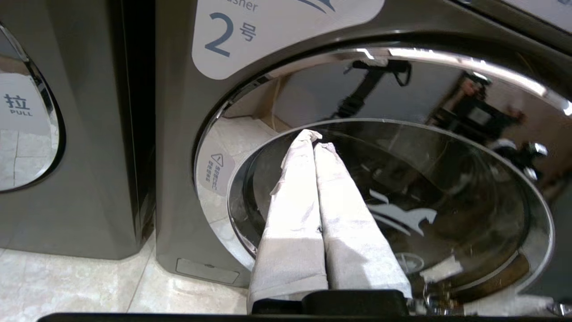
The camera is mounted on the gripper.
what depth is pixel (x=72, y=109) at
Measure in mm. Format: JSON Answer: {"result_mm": 363}
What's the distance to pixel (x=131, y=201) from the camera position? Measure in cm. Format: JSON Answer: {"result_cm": 57.9}
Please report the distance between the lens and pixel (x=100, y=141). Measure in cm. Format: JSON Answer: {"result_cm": 42.0}
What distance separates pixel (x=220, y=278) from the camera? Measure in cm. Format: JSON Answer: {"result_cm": 81.1}
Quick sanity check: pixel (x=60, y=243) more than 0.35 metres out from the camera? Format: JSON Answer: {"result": true}
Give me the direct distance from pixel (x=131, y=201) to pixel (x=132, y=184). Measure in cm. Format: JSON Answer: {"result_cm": 6.4}
